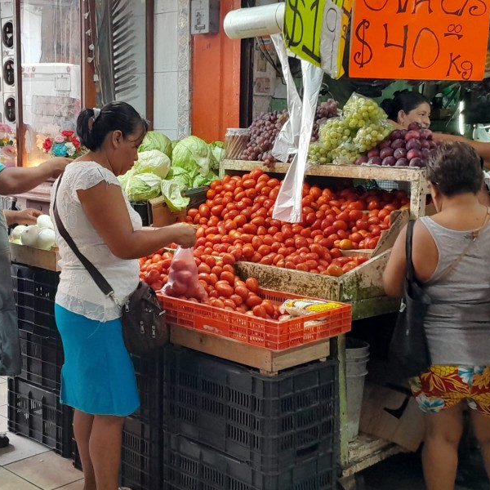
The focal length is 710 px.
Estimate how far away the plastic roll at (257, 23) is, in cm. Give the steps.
Endpoints: (222, 25), (284, 16)
True span ≈ 37.7 cm
Span in pixels = √((284 - 222)² + (25 - 16)²) = 63 px
Distance from the camera = focal length · true span / span in pixels = 710 · 37.7 / 63 = 424.9 cm
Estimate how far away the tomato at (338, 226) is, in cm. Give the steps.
Endpoints: (330, 226), (347, 226)
True span ≈ 9.3 cm
Span in pixels = 347 - 330 = 17 px
Distance from the camera = focal length · true span / span in pixels = 710 · 9.3 / 17 = 388.4 cm
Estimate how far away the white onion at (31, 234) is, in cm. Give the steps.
Endpoints: (30, 225), (30, 246)
True span ≈ 11.6 cm
Span in pixels = 246 - 225 = 21 px
Distance from the camera = focal length · true span / span in pixels = 710 · 11.6 / 21 = 392.2 cm
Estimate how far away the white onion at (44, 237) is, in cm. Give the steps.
Endpoints: (46, 228), (46, 249)
True span ≈ 12.0 cm
Span in pixels = 249 - 228 = 21 px
Distance from the camera = focal length · true span / span in pixels = 710 · 12.0 / 21 = 405.7 cm
